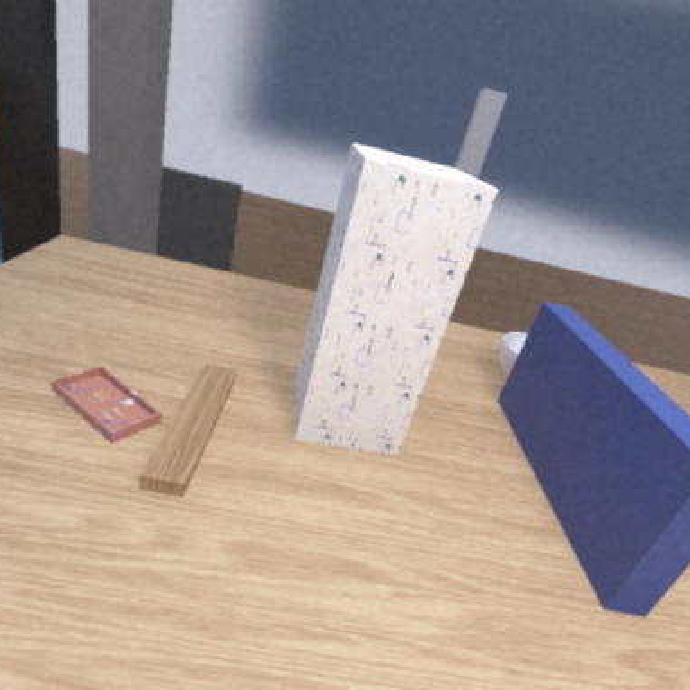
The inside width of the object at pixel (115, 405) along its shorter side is 3.9 cm.
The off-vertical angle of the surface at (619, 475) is 0 degrees.
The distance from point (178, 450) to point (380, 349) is 16.6 cm.
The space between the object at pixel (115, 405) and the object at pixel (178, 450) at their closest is 1.2 cm.
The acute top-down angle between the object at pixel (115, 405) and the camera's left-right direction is 35 degrees.
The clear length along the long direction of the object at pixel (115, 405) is 8.0 cm.
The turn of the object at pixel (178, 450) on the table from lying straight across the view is 89 degrees.
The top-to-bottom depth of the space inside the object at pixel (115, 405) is 0.8 cm.
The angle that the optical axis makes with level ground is 26 degrees.
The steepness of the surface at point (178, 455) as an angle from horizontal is 0 degrees.
